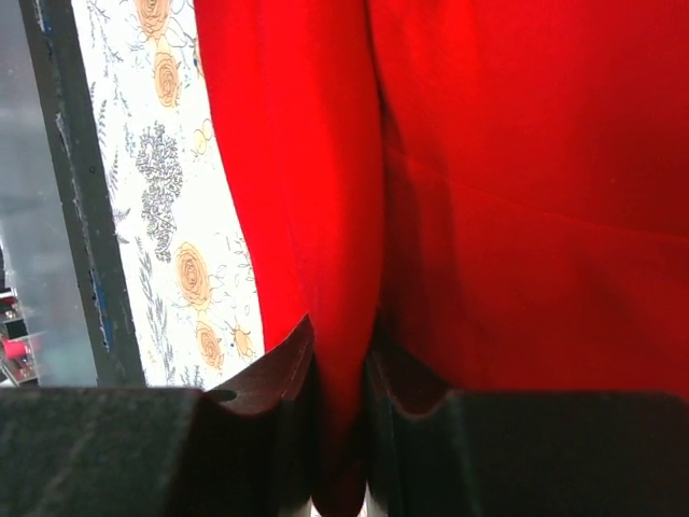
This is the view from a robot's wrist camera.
<question>Right or left: which way to slide the gripper toward the red cloth @ 530,134?</question>
<answer>right</answer>
<question>Estimate the distance from the camera to the red cloth @ 530,134. (in millimeters)</question>
<answer>97 mm</answer>
